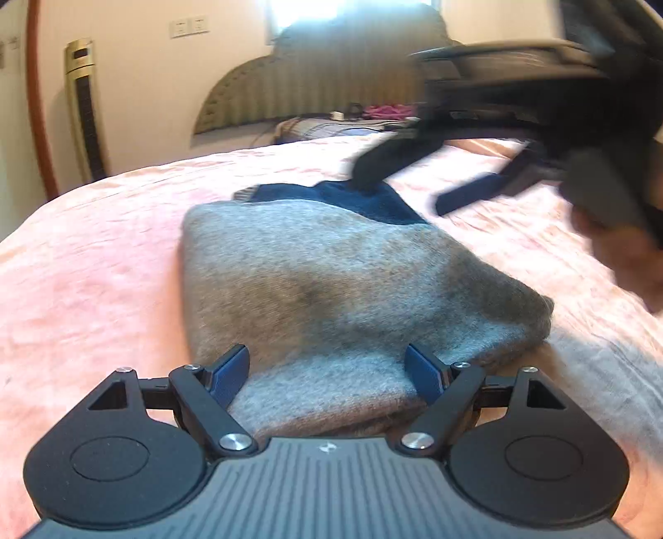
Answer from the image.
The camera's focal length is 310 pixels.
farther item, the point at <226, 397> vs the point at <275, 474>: point at <226, 397>
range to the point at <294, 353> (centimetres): 14.7
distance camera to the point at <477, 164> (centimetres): 52.3
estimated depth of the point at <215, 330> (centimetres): 15.4
